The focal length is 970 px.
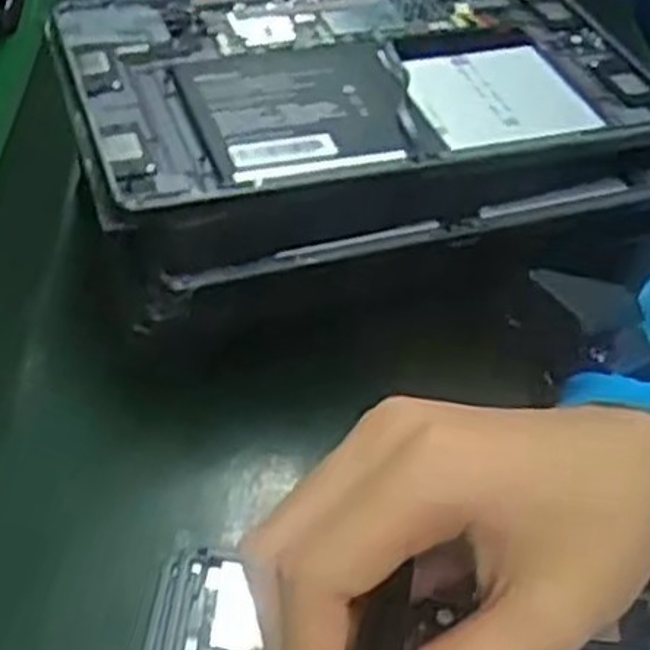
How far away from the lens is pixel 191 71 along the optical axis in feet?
1.47

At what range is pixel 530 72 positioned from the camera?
471 millimetres

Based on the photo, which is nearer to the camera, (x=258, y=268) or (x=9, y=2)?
(x=258, y=268)

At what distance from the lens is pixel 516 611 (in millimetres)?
235

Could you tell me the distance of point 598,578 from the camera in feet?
0.80

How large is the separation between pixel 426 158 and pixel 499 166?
3.2 cm

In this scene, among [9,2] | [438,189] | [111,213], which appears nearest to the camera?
[111,213]

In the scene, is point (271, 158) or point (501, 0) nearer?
point (271, 158)

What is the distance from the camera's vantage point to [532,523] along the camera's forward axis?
0.24 m

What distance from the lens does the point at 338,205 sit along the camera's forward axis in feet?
1.30

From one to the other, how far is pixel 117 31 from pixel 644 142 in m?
0.25

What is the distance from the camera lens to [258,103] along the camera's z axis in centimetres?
42.9

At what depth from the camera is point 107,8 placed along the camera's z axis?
481mm

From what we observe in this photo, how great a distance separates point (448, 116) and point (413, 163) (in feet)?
0.14

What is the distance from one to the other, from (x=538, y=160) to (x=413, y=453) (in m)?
0.22

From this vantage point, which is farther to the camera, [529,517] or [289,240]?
[289,240]

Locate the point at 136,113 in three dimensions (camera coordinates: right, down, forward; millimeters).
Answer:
(-81, -90, 418)

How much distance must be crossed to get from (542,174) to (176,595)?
0.24 metres

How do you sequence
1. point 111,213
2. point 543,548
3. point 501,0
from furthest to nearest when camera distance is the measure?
1. point 501,0
2. point 111,213
3. point 543,548

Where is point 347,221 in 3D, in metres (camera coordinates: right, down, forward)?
(0.009, -0.042, 0.402)

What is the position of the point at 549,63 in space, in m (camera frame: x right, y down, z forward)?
(0.107, -0.124, 0.479)

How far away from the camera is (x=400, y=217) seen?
410 mm

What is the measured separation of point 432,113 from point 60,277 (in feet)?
0.58
